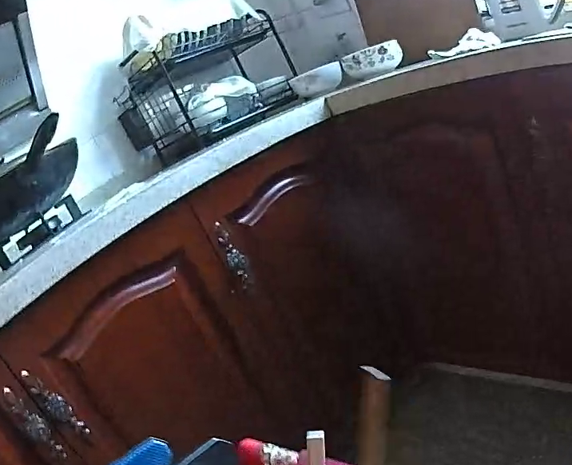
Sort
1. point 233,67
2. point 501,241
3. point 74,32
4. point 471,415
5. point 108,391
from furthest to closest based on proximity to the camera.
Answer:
point 233,67 → point 74,32 → point 471,415 → point 501,241 → point 108,391

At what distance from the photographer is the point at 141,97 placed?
131.6 cm

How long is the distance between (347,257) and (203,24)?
2.514 ft

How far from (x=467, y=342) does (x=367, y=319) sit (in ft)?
0.824

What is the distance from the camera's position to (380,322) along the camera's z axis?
1.161 m

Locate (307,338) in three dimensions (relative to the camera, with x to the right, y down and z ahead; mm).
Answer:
(44, 218, 999)

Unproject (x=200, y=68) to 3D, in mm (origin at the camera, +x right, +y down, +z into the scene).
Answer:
(-259, -512, 1435)

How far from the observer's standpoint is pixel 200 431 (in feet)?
2.680

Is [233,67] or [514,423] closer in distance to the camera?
[514,423]

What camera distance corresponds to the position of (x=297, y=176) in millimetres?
1015

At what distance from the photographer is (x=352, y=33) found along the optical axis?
153.1cm

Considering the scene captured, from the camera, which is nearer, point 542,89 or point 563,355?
point 542,89

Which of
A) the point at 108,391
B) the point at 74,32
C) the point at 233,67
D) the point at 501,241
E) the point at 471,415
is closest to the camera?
the point at 108,391

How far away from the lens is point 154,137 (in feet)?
4.414

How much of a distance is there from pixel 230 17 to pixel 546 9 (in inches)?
32.58

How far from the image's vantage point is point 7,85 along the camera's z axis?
1.057m

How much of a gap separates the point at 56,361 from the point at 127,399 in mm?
138

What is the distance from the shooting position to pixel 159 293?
0.796 meters

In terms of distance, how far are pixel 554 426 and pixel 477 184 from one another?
545 mm

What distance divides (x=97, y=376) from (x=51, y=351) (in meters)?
0.087

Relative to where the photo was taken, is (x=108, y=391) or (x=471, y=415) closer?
(x=108, y=391)

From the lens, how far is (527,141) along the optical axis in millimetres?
787

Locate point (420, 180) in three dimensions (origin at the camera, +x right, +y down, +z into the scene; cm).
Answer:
(27.0, -11.6, 99.1)
